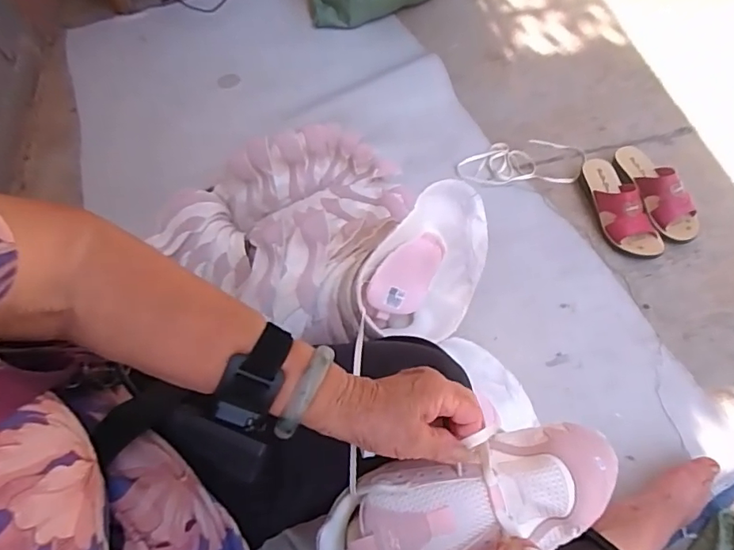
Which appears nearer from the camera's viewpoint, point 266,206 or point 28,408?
point 28,408

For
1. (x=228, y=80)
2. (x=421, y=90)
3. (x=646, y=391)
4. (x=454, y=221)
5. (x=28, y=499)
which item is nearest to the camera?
(x=28, y=499)

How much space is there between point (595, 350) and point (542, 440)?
45.4 cm

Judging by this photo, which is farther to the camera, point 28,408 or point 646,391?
point 646,391

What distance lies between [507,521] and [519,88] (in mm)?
979

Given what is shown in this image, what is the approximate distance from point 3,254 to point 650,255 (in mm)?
893

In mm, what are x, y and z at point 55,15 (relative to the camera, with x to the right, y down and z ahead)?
(-774, -655, 1372)

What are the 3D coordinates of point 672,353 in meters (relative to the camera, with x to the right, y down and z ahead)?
(0.502, 0.129, 0.782)

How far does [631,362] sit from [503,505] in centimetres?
52.0

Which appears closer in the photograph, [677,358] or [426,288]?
[426,288]

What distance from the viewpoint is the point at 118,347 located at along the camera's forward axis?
329 mm

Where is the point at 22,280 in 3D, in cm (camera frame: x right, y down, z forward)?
(-18.1, 0.3, 29.5)

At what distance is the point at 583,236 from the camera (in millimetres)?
901

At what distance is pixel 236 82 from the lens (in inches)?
48.24

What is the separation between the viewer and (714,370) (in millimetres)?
761

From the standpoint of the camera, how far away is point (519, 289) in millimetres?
863

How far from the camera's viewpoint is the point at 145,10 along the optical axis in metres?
1.363

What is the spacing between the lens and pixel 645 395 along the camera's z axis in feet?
2.468

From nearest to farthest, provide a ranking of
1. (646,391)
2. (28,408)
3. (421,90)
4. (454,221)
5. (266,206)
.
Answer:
(28,408), (454,221), (646,391), (266,206), (421,90)

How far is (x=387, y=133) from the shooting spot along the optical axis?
1.060 metres

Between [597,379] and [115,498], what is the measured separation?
0.683m

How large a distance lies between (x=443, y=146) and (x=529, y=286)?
0.359 m

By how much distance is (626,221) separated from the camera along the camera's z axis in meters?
0.838
